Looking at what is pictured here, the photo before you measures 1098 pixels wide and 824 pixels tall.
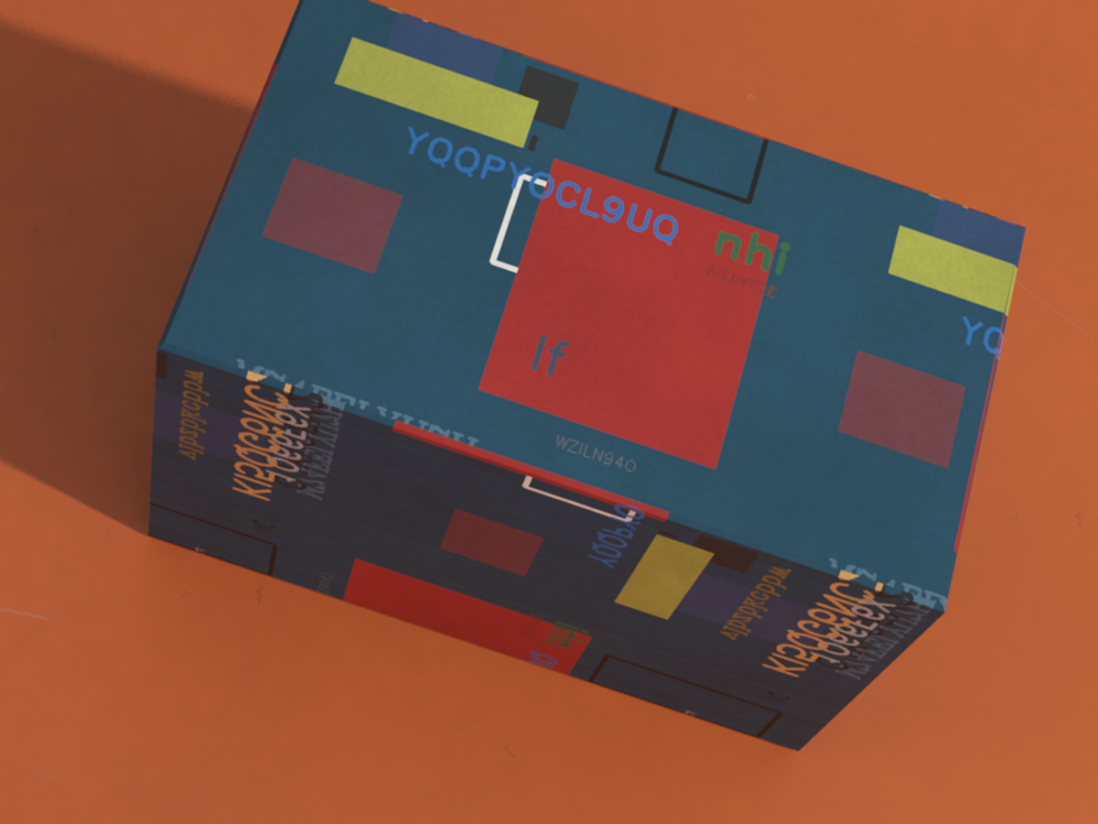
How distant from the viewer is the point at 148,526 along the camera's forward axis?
0.38m

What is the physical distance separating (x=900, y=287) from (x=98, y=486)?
0.14 m

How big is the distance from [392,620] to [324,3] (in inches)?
4.23

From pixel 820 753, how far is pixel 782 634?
0.05 metres

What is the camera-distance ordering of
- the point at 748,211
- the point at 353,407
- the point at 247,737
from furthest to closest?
the point at 247,737
the point at 748,211
the point at 353,407

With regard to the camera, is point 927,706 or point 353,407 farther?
point 927,706

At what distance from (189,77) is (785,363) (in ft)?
0.48

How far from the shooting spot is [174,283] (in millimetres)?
399

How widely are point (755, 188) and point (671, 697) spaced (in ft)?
0.30

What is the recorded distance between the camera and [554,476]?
1.029ft

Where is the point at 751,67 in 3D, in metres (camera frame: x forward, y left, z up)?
(0.441, -0.040, 0.069)

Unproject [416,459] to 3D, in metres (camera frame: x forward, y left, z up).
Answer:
(0.320, 0.019, -0.007)

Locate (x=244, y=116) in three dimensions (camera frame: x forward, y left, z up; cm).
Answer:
(41.6, 5.7, 5.5)

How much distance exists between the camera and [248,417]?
32.4 cm

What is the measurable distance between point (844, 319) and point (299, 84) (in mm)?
89

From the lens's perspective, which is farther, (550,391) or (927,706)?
(927,706)

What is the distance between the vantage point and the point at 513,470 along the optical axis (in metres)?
0.31

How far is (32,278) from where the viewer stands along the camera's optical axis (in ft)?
1.29

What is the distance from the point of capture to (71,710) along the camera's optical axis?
1.196 feet

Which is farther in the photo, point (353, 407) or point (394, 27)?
point (394, 27)

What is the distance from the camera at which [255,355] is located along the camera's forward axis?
0.31 m

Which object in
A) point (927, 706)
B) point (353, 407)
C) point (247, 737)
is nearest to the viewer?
point (353, 407)

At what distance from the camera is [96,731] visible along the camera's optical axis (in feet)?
1.19
